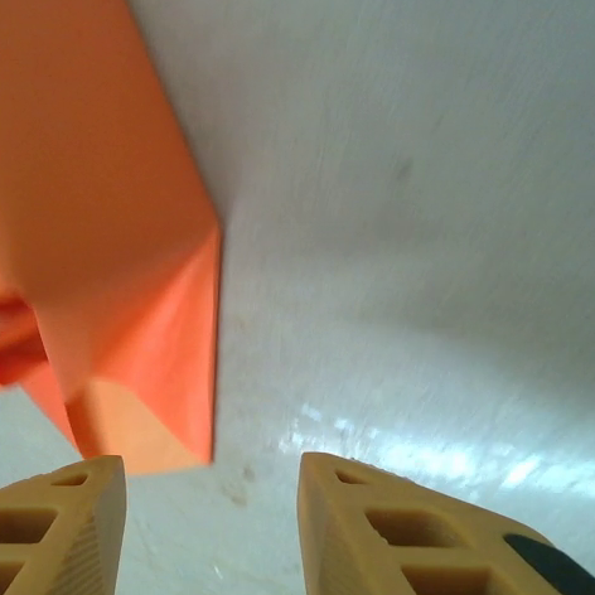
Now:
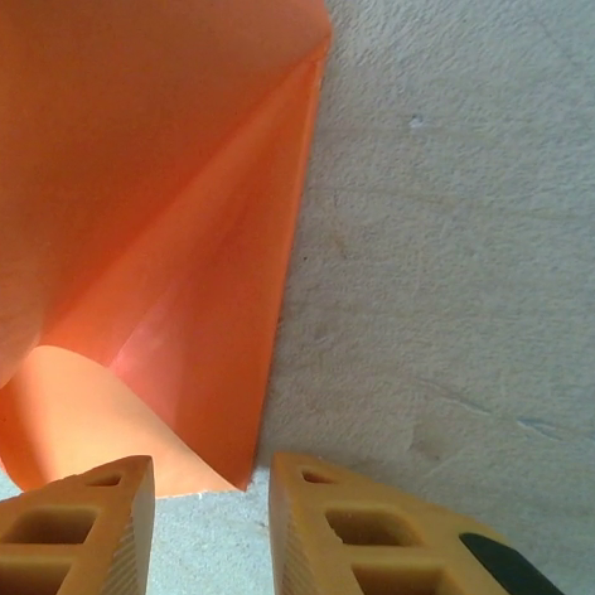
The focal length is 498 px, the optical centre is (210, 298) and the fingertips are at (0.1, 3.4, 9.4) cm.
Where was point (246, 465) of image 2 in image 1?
[209, 451]
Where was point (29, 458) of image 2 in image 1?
[93, 443]
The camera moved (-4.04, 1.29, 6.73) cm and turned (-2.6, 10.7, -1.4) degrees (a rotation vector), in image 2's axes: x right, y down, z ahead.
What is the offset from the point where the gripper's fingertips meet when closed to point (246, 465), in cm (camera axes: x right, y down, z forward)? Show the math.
Match in image 1: (209, 451)
Lens distortion: small
With the camera's turn undone = (209, 451) rotated by (2.6, -10.7, 1.4) degrees = (112, 428)
Parallax in x = 112 - 246 = -134 px
Pixels from centre = 112 - 210 = -98 px
Depth = (focal length · move right - pixels from centre · move ahead) / parallax = (498 · (-4.04) - (-98) · 6.73) / (-134) = (-2011.92 - (-659.54)) / (-134) = -1352.38 / (-134) = 10.1 cm
Right of the camera = (x - centre x) · depth / focal length = (246 - 210) · 10.1 / 498 = 0.7 cm
Down from the camera = (y - centre y) · depth / focal length = (465 - 298) · 10.1 / 498 = 3.4 cm
From the fingertips = (right, down, depth) - fingertips = (0.7, 3.4, 10.1) - (0.1, 3.4, 9.4) = (0.6, 0.0, 0.7) cm
Between the fingers? maybe
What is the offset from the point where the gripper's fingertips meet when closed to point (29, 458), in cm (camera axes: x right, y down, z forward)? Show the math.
Match in image 1: (93, 443)
Lens distortion: small
With the camera's turn undone = (93, 443) rotated by (2.6, -10.7, 1.4) degrees = (-12, 423)
Parallax in x = -12 - 29 = -41 px
Pixels from centre = -12 - 210 = -222 px
Depth = (focal length · move right - pixels from centre · move ahead) / parallax = (498 · (-4.04) - (-222) · 6.73) / (-41) = (-2011.92 - (-1494.06)) / (-41) = -517.86 / (-41) = 12.6 cm
Right of the camera = (x - centre x) · depth / focal length = (29 - 210) · 12.6 / 498 = -4.6 cm
Down from the camera = (y - centre y) · depth / focal length = (458 - 298) · 12.6 / 498 = 4.0 cm
From the fingertips = (right, down, depth) - fingertips = (-4.6, 4.0, 12.6) - (0.1, 3.4, 9.4) = (-4.7, 0.6, 3.2) cm
Between the fingers? no
